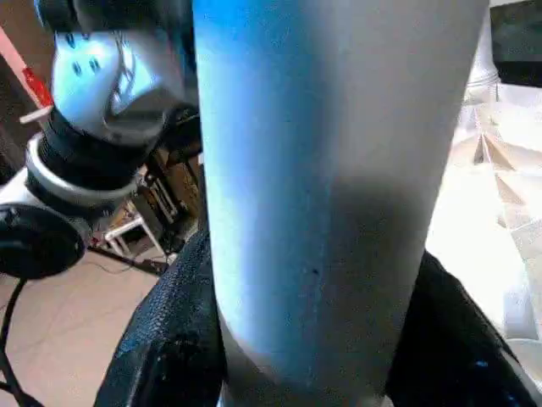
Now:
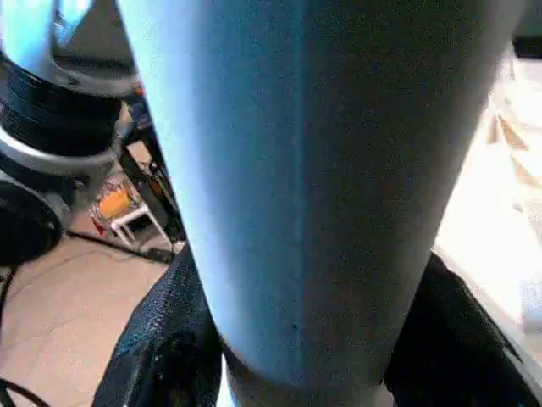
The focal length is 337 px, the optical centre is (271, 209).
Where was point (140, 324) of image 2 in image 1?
on the gripper
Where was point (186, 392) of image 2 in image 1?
on the gripper
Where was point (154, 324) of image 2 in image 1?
on the gripper
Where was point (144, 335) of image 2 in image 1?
on the gripper
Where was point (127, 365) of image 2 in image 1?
on the gripper
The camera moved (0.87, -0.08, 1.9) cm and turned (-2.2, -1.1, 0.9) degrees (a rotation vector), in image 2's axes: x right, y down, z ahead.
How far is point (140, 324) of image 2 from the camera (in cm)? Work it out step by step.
Match in image 1: it moves with the camera, so can't triangulate
Estimated depth ≈ 6.8 cm
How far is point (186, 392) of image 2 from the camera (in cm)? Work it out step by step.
Match in image 1: it moves with the camera, so can't triangulate
Estimated depth ≈ 6.3 cm
